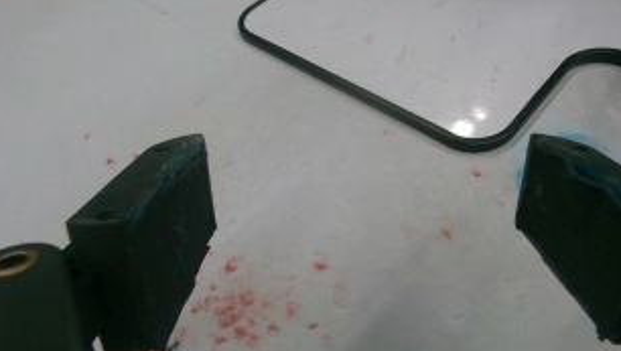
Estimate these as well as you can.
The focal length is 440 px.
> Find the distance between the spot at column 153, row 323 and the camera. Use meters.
about 0.080 m
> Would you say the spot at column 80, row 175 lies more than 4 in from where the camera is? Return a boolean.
true
